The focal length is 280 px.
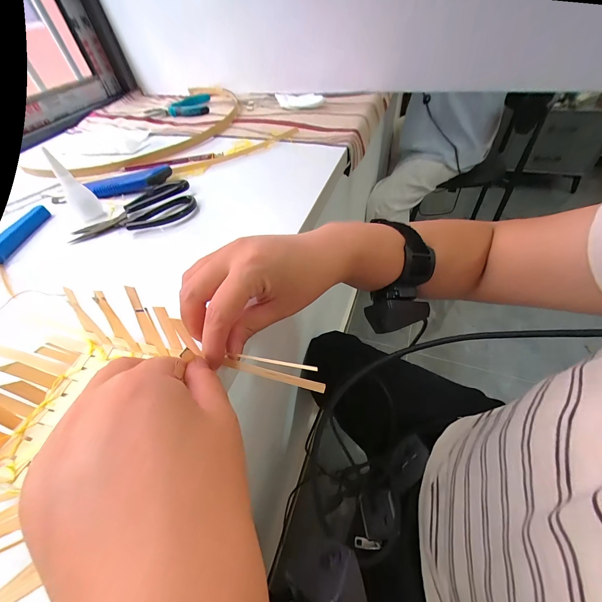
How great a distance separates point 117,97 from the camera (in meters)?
0.691

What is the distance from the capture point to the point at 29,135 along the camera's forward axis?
58.8 centimetres

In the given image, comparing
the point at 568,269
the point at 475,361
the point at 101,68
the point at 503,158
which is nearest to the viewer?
the point at 568,269

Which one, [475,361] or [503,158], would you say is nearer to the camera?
[475,361]

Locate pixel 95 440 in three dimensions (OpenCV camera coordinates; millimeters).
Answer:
(-77, 52, 106)

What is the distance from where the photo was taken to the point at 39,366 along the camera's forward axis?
0.213 metres

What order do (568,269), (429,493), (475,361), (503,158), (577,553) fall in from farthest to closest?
(503,158)
(475,361)
(429,493)
(568,269)
(577,553)

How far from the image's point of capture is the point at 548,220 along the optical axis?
0.270 m

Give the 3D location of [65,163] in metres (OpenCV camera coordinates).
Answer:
(-0.407, -0.237, 0.486)

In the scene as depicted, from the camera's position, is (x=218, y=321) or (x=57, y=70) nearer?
(x=218, y=321)

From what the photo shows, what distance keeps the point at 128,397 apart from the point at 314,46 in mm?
659

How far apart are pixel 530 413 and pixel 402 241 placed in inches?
7.36

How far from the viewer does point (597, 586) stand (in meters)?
0.155

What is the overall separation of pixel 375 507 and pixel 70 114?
961 millimetres

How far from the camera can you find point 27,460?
0.579 feet

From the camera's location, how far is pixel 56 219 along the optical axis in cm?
37.5

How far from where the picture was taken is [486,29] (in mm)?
388

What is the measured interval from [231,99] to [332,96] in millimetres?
224

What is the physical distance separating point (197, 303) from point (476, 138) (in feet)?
4.563

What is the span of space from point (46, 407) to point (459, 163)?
4.681 feet

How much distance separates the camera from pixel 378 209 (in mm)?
1153

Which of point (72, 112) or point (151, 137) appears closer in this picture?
point (151, 137)

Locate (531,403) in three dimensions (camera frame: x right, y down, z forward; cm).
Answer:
(20.6, 9.2, 25.2)
